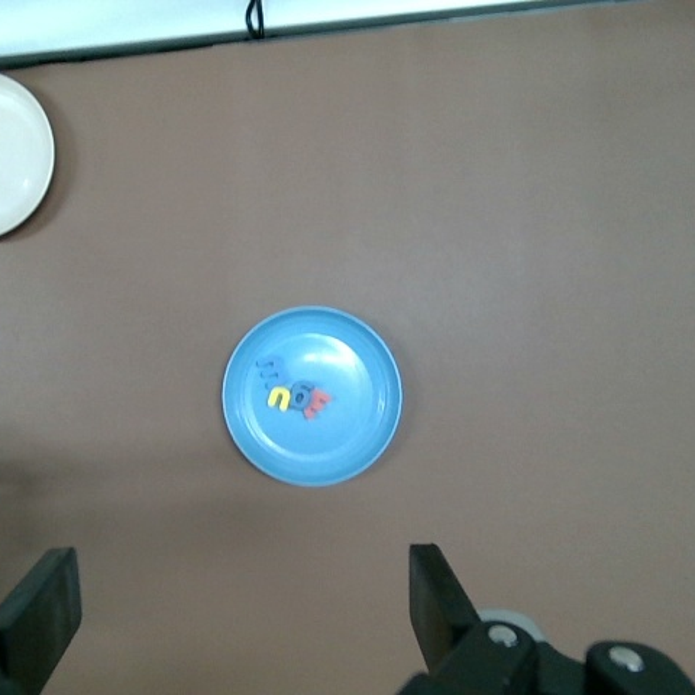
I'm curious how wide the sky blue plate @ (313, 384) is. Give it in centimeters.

19.7 cm.

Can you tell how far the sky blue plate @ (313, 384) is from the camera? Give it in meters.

0.638 m.

